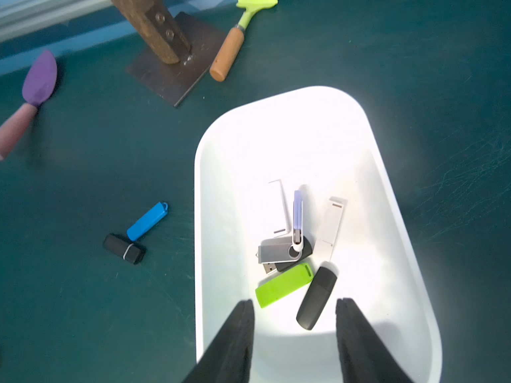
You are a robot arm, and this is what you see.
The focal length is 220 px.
Robot, how far are your fingertips from the dark grey drive at (x=315, y=298), in cm? Number only.
=> 13.2
After a 6 cm push forward along its pointing axis, is the end effector still shy of the green drive at (x=283, y=285)? (yes/no)
=> Yes
What is the lateral distance, with direction, from the gripper tips to the green drive at (x=283, y=285), in cm?
=> left by 0.6
